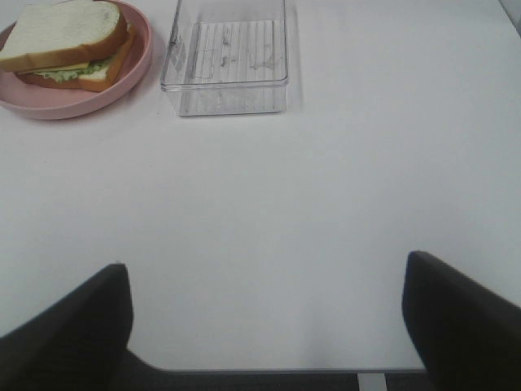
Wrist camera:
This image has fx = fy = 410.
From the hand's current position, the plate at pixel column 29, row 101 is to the left.
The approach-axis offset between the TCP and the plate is 0.371 m.
